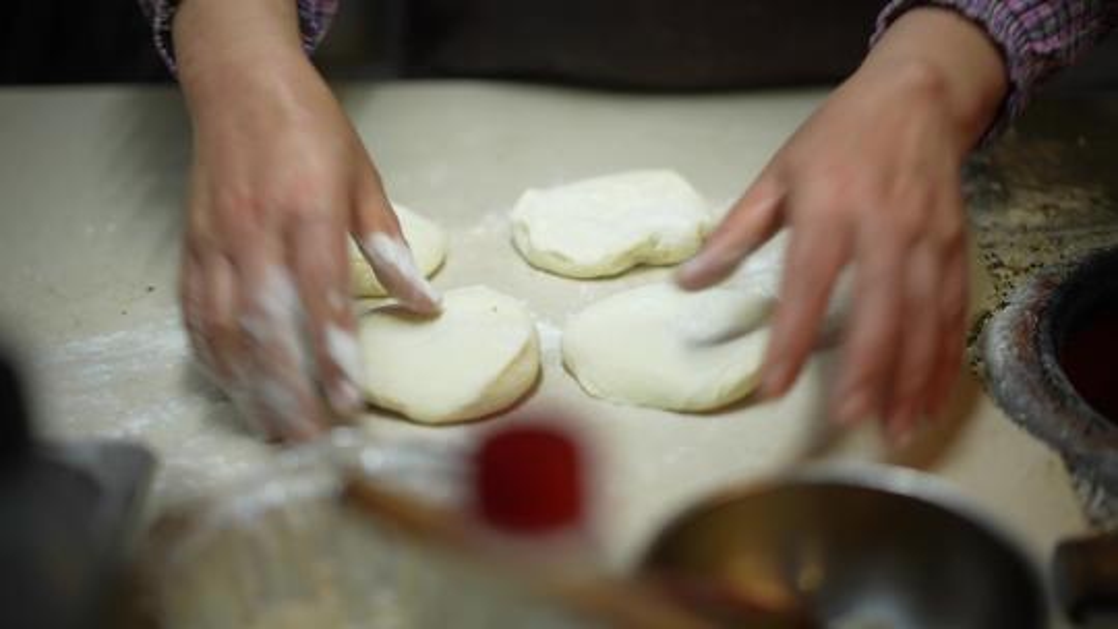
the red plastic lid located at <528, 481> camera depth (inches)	21.9
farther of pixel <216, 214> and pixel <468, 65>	pixel <468, 65>
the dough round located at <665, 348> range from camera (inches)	31.1
